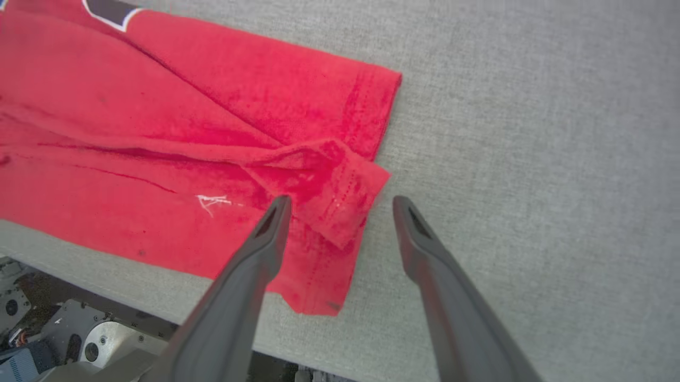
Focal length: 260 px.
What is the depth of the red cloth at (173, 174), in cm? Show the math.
True size ≈ 13.5 cm
Endpoints: (150, 264), (212, 24)
Apparent size = √((212 - 150)² + (264 - 24)²) = 248 px
Distance from the camera = focal length × true size / apparent size = 260 × 13.5 / 248 = 14.2 cm
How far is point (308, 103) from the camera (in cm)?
13.2
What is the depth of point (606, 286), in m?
0.13
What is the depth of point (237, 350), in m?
0.06
